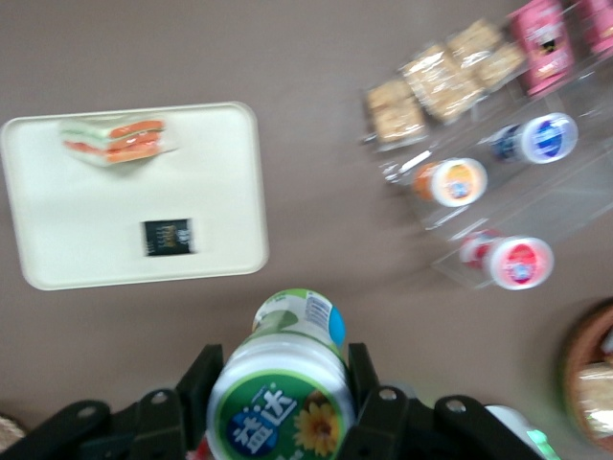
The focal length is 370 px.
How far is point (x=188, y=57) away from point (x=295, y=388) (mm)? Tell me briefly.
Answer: 562 mm or so.
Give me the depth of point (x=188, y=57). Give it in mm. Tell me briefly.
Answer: Close to 554 mm.
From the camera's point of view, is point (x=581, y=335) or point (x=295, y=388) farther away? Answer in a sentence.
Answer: That would be point (x=581, y=335).
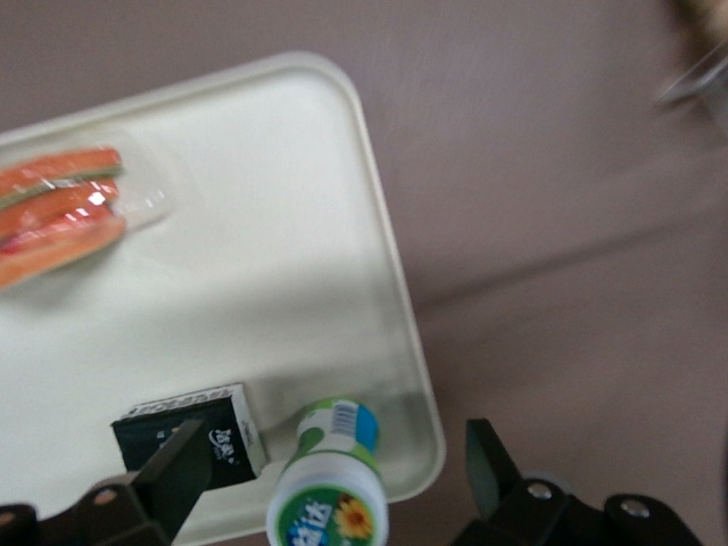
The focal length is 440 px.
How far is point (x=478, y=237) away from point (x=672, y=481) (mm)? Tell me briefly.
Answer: 199 mm or so.
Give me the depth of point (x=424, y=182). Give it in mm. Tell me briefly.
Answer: Close to 243 mm.
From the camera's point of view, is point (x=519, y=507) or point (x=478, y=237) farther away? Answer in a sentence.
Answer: That would be point (x=478, y=237).
